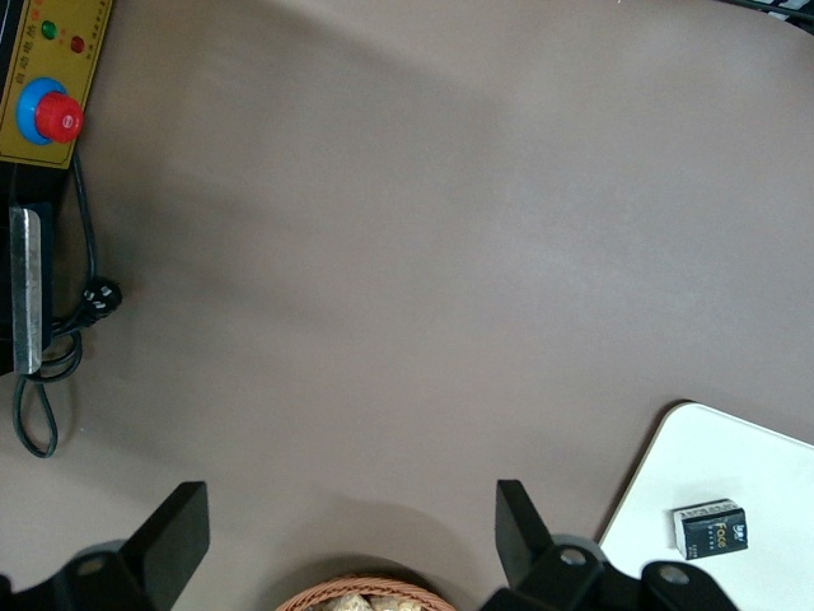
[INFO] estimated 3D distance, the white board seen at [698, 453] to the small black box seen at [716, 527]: 0.078 metres
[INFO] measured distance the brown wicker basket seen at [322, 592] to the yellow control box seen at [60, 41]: 0.587 metres
